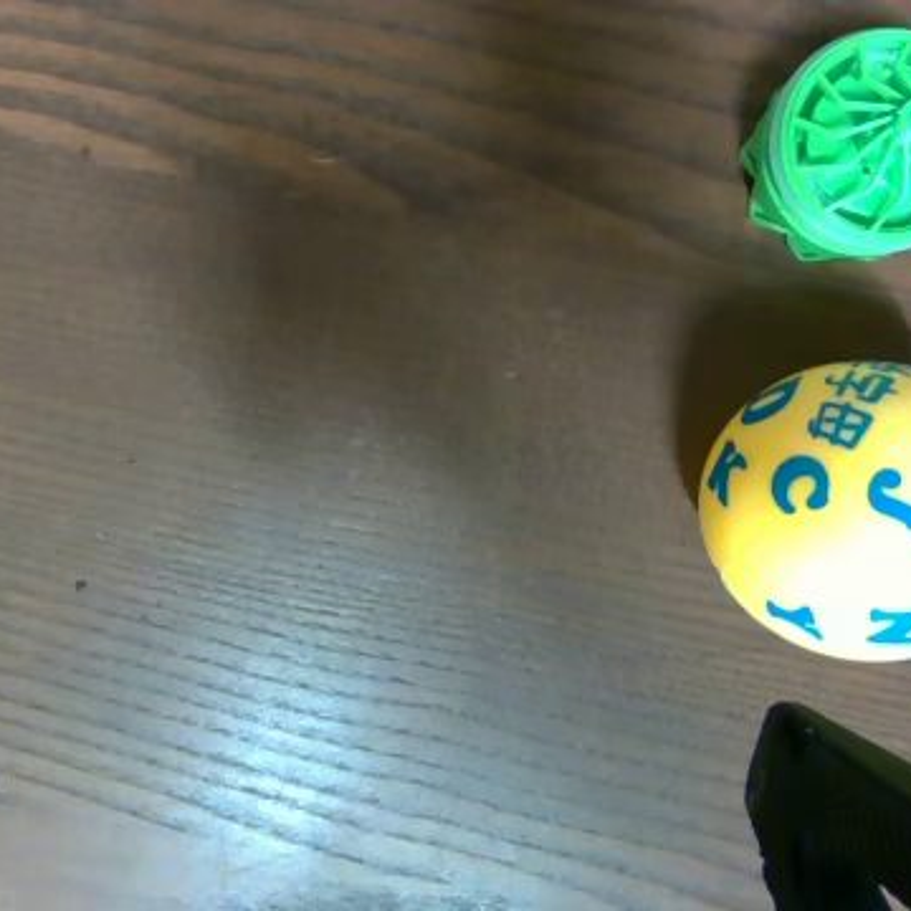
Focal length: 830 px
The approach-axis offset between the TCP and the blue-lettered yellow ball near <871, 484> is 69 mm.
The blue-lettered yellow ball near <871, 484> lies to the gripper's right.
